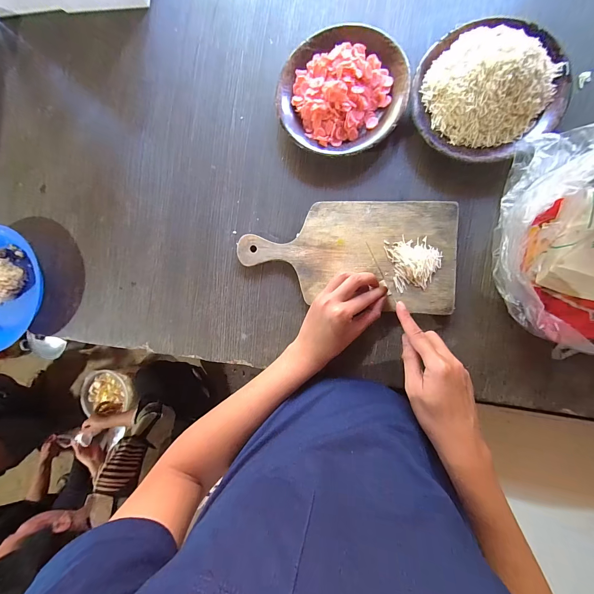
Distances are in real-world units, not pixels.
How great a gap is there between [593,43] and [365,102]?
304mm

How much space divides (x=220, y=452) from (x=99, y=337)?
1.032 feet

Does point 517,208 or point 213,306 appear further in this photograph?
point 213,306

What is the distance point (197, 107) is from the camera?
0.474 meters

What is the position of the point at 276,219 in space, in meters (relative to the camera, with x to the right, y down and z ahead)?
(-0.033, -0.125, 0.450)

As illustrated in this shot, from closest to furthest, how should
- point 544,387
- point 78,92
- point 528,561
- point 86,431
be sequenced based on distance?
point 528,561 < point 544,387 < point 78,92 < point 86,431

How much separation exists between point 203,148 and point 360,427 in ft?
1.582

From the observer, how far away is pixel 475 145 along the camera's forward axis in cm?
38.4

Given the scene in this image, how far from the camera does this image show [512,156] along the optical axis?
365 mm

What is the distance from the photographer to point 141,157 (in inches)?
19.28

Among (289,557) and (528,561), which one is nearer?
(289,557)

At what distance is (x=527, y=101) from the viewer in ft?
1.152

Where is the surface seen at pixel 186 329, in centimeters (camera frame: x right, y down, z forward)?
(-18.8, 5.6, 47.4)

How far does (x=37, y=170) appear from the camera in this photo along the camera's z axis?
1.756 ft

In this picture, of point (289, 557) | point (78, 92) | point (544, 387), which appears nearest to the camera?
point (289, 557)

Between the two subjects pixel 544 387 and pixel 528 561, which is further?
pixel 544 387

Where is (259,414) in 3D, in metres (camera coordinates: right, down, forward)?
(-0.052, 0.159, 0.379)

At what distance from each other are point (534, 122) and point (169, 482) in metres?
0.655

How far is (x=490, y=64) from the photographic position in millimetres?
335

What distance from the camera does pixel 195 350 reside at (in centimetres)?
46.8

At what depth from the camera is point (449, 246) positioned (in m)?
0.390

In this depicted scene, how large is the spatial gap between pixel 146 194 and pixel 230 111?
201 mm

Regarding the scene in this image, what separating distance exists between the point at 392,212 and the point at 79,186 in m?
0.555
